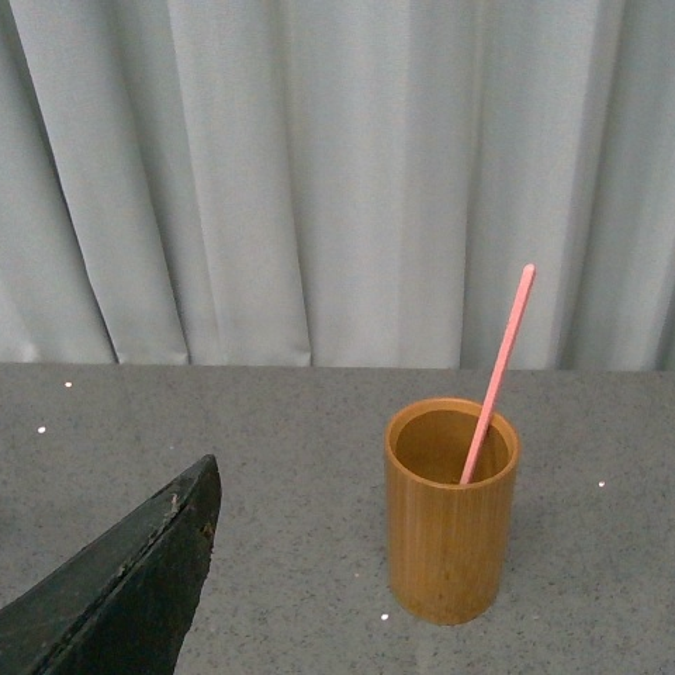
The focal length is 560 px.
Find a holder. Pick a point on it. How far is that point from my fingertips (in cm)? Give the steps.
Where the fingertips would meet: at (436, 469), depth ≈ 10.0 cm
Holder: at (449, 532), depth ≈ 32.6 cm
Ahead = object depth − fingertip depth = 32.6 − 10.0 = 22.6 cm
Right of the fingertips ≈ 2.5 cm
Down from the fingertips ≈ 8.7 cm
Straight-line distance = √(ahead² + right² + down²) = √(22.6² + 2.5² + 8.7²) = 24.3 cm
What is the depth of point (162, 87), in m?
0.51
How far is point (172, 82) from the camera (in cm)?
50.5
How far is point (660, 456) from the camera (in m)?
0.51
